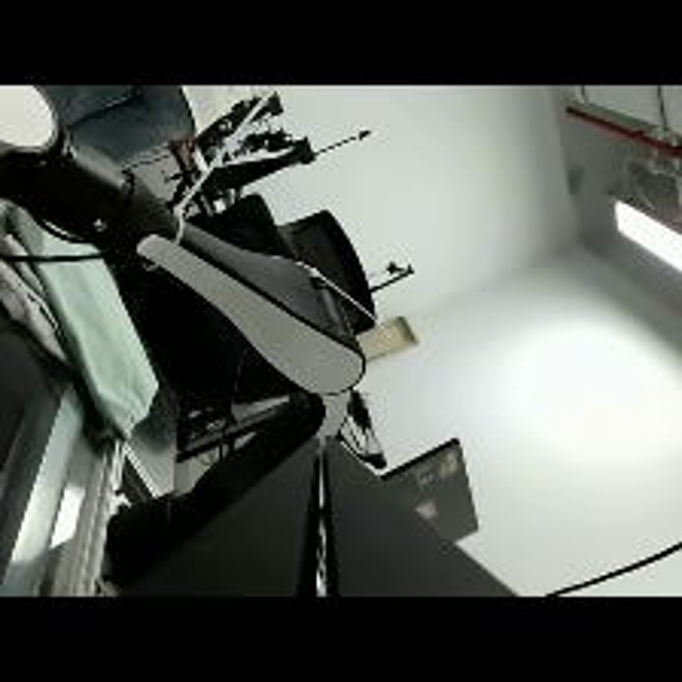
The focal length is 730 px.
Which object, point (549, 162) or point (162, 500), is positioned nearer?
point (162, 500)

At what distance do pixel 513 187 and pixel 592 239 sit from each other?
78.2 cm

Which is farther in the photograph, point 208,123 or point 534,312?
point 534,312

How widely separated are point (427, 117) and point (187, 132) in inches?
105.32

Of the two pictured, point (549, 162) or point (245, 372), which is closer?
point (245, 372)

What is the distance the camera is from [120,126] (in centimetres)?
214.0

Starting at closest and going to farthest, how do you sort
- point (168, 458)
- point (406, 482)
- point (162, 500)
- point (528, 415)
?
point (162, 500) < point (168, 458) < point (406, 482) < point (528, 415)

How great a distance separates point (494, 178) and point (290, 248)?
3.413 metres

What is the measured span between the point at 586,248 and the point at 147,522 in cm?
493.6

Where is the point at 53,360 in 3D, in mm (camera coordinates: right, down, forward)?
(-298, 9, 822)

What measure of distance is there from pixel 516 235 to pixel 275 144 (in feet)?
9.063

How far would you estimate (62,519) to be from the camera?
70.3 cm

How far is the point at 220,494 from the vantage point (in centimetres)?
72.7

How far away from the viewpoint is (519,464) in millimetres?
3747

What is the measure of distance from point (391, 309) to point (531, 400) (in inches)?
51.41

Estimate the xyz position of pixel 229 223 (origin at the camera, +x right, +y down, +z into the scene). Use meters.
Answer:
(-0.200, -0.293, 1.662)

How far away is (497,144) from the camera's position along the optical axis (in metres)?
4.643

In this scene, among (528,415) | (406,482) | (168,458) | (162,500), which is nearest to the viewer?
(162,500)

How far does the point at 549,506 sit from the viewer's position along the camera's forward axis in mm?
3489

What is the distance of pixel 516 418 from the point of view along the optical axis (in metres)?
4.007

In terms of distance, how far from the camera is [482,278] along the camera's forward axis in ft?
16.721

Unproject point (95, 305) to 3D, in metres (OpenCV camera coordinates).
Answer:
(-0.270, -0.057, 0.889)

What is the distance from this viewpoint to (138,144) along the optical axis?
2168 millimetres
